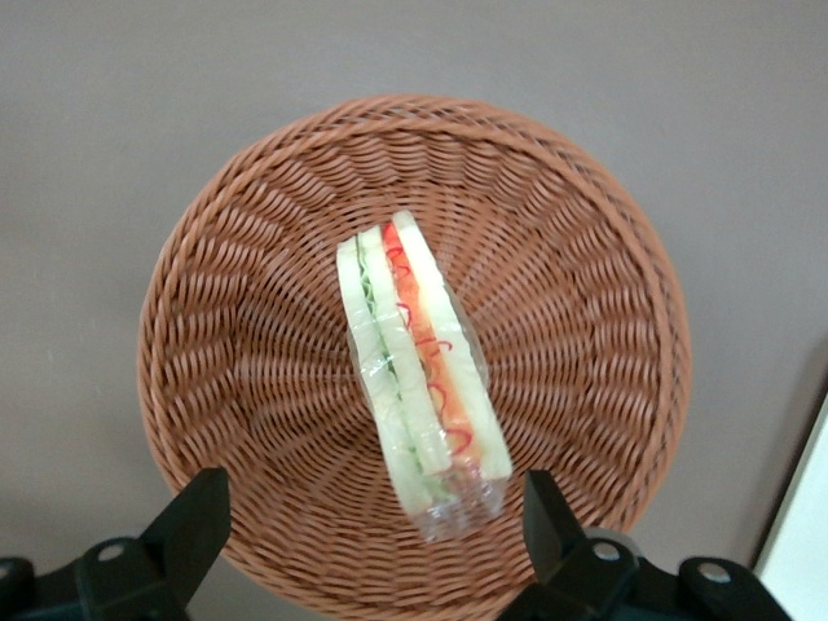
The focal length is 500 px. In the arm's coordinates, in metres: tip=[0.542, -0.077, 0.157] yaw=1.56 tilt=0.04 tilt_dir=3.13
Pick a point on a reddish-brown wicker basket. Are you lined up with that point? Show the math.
Reddish-brown wicker basket: pixel (259, 325)
Going straight down, the gripper lands at: (387, 433)
Error right in the image ≈ -0.082 m
Error up in the image ≈ 0.030 m
Image right, in the arm's axes = (cos(yaw), sin(yaw)) = (cos(1.56), sin(1.56)) = (0.011, 1.000)
Image up, in the arm's axes = (-sin(yaw), cos(yaw)) = (-1.000, 0.011)
Move = error right × image right + error up × image up = -0.082 × (0.011, 1.000) + 0.030 × (-1.000, 0.011) = (-0.031, -0.082) m
Target = tip + move = (0.542, -0.077) + (-0.031, -0.082) = (0.511, -0.159) m
Length of the move = √((-0.031)² + (-0.082)²) = 0.088 m
Lined up (within 0.02 m)? 0.088 ≥ 0.02, so no
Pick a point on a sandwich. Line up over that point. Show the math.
Sandwich: pixel (414, 361)
Going straight down, the gripper lands at: (387, 433)
Error right in the image ≈ 0.011 m
Error up in the image ≈ 0.027 m
Image right, in the arm's axes = (cos(yaw), sin(yaw)) = (cos(1.56), sin(1.56)) = (0.011, 1.000)
Image up, in the arm's axes = (-sin(yaw), cos(yaw)) = (-1.000, 0.011)
Move = error right × image right + error up × image up = 0.011 × (0.011, 1.000) + 0.027 × (-1.000, 0.011) = (-0.027, 0.011) m
Target = tip + move = (0.542, -0.077) + (-0.027, 0.011) = (0.515, -0.066) m
Length of the move = √((-0.027)² + 0.011²) = 0.029 m
Lined up before moving (within 0.02 m)? 0.029 ≥ 0.02, so no
